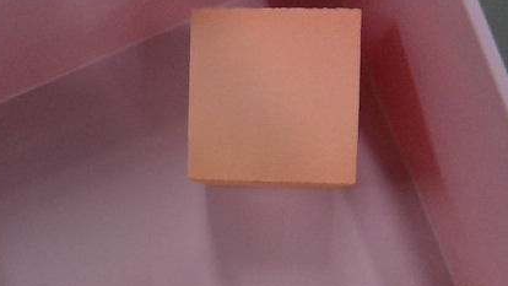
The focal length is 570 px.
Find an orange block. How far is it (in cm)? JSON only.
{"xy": [274, 103], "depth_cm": 20.4}
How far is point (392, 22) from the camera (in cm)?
21.8
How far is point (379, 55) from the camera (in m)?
0.24
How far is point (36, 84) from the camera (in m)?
0.27
